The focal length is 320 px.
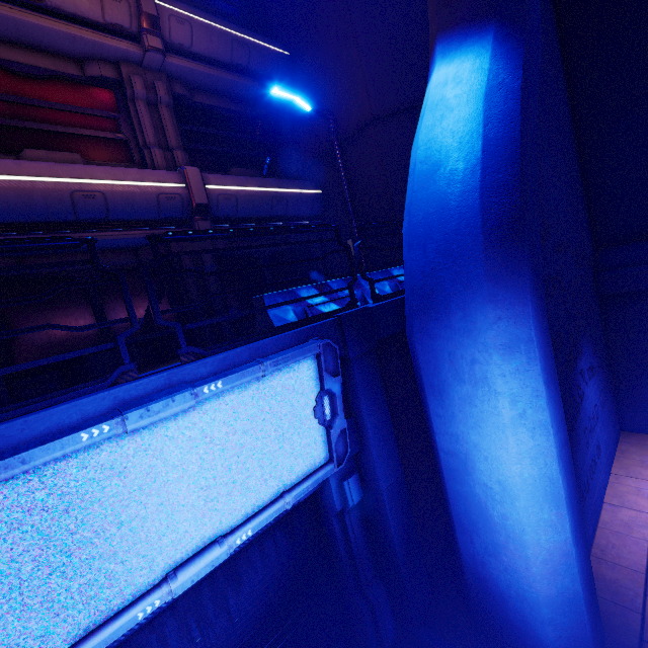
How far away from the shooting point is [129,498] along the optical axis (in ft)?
7.80

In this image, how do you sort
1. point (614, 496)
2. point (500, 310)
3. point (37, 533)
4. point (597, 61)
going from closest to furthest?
1. point (37, 533)
2. point (500, 310)
3. point (614, 496)
4. point (597, 61)

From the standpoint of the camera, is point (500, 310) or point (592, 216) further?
point (592, 216)

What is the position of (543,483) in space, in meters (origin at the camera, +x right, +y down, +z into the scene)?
(2.39, 1.74, 3.53)

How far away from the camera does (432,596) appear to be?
5.07 metres

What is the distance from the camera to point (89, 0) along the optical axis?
7371 mm

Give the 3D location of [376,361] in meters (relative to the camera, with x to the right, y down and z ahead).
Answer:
(0.74, 0.54, 4.62)

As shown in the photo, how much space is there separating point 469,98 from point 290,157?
8973 mm

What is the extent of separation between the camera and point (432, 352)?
392 cm

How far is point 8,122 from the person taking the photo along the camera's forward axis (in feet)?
23.3

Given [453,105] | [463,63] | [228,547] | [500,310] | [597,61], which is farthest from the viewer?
[597,61]

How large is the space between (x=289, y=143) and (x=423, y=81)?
4.89 m

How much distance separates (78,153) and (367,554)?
34.7 feet

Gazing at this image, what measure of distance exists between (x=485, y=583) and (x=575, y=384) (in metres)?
3.48

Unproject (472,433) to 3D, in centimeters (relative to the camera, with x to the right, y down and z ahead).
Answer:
(174, 129, 380)

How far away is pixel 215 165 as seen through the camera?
33.8ft

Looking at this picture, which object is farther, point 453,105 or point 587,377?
point 587,377

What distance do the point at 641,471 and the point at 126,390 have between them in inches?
365

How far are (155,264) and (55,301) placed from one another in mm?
6322

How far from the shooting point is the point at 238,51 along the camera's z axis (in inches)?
387

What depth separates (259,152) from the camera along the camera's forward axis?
1136 cm

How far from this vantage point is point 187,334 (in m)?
9.14

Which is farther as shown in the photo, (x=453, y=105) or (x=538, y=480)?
(x=453, y=105)
